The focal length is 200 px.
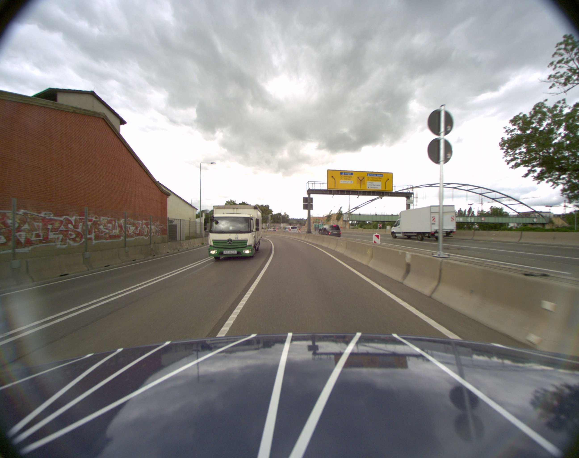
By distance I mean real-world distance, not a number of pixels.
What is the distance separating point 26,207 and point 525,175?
1262 inches

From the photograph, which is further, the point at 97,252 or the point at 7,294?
the point at 97,252

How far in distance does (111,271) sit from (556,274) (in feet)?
55.4

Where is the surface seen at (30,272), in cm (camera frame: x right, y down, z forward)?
(-920, 148, 720)

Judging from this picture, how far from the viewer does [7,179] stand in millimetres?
7726

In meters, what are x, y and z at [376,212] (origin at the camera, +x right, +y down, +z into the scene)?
(28.62, -6.22, 67.64)

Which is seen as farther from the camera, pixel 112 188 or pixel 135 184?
pixel 135 184

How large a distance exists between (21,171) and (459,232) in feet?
83.0

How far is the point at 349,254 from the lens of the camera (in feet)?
33.6

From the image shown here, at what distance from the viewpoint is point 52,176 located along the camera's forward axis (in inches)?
371

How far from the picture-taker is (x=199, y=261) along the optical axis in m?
11.5

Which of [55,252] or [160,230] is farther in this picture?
[160,230]

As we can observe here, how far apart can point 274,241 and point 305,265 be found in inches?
704

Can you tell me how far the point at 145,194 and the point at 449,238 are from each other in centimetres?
2512

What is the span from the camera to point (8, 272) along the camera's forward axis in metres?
6.60

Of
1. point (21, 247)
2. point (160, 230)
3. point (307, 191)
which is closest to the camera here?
point (21, 247)

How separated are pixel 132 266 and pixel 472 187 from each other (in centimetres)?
10229

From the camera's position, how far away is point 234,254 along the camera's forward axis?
10429mm

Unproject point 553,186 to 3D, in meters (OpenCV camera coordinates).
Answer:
(26.24, -4.44, 20.29)

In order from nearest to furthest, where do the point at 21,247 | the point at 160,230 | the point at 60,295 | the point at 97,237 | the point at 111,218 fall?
the point at 60,295 → the point at 21,247 → the point at 97,237 → the point at 111,218 → the point at 160,230

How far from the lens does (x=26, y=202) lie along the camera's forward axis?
8.38 meters

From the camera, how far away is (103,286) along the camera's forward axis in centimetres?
684

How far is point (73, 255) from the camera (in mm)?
10458
